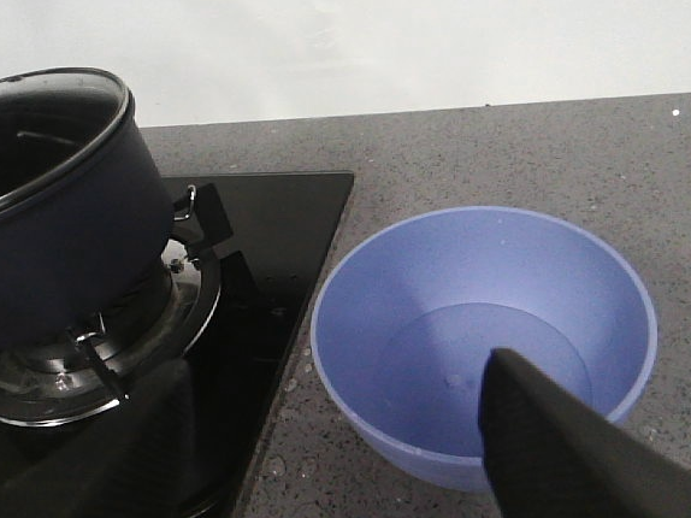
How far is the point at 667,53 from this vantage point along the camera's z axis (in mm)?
468

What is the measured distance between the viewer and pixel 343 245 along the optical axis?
43.2 cm

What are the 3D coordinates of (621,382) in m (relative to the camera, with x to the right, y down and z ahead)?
(0.112, 0.050, 0.245)

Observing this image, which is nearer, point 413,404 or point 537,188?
point 413,404

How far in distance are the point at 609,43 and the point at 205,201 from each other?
1.124 ft

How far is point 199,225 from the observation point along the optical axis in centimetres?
45.6

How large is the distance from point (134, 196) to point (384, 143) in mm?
259

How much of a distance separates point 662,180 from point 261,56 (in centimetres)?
35.5

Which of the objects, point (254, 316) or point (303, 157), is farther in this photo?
point (303, 157)

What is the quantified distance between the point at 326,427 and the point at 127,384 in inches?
4.92

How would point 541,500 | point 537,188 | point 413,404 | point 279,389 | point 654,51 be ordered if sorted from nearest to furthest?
point 541,500 < point 413,404 < point 279,389 < point 537,188 < point 654,51

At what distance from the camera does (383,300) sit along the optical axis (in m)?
0.33

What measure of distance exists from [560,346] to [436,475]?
0.11m

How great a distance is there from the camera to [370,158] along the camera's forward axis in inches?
20.04

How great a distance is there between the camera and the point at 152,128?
2.080ft

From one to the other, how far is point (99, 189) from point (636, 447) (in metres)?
0.28

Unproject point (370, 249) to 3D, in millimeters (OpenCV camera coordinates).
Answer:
(13, -5, 321)

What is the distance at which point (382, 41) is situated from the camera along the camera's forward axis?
51.3 centimetres

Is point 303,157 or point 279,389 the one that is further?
point 303,157

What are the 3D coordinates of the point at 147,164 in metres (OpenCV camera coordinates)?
(-0.117, -0.056, 0.347)

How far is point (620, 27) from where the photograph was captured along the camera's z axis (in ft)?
1.51

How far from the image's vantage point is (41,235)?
281mm

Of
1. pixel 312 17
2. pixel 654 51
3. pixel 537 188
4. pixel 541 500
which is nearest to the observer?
pixel 541 500
